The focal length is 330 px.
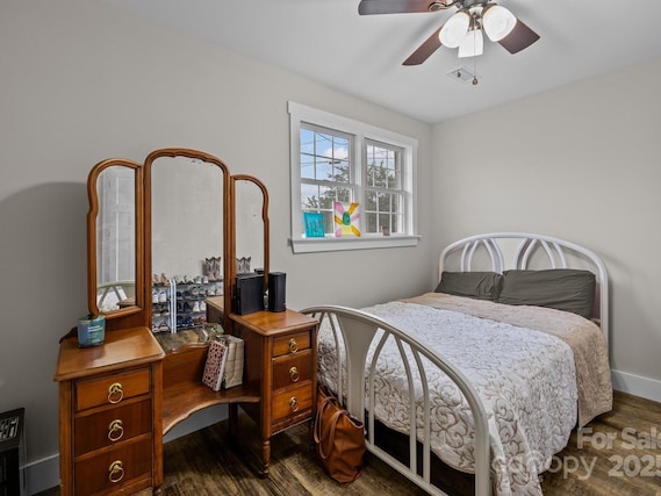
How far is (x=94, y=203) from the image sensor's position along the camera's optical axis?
4.79 ft

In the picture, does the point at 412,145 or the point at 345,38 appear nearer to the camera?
the point at 345,38

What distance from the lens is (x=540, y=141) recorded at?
2.98 m

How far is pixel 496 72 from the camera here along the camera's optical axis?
2.56 metres

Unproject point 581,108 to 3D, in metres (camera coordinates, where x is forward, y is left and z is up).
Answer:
(2.74, -2.08, 1.16)

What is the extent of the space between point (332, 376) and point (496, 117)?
293cm

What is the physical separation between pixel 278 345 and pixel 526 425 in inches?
47.2

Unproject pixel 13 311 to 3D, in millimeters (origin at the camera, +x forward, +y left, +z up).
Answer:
(1520, 1502, -303)

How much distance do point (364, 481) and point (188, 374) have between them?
3.52ft

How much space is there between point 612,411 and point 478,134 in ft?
8.52

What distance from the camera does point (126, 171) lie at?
1609 millimetres

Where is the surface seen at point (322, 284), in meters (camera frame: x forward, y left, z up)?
(2.73, 0.07, -0.30)

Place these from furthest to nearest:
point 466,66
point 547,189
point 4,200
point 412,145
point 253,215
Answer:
point 412,145 > point 547,189 > point 466,66 > point 253,215 > point 4,200

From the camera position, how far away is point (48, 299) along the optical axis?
160 cm

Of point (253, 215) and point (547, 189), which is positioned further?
point (547, 189)

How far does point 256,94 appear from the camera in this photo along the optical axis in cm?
233

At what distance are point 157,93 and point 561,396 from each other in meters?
2.87

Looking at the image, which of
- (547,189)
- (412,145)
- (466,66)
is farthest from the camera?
(412,145)

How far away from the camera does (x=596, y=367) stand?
2234 millimetres

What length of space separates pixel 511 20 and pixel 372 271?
2.10 m

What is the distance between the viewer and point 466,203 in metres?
3.53

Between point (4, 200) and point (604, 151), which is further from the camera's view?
point (604, 151)

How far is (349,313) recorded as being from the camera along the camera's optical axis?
5.66 ft
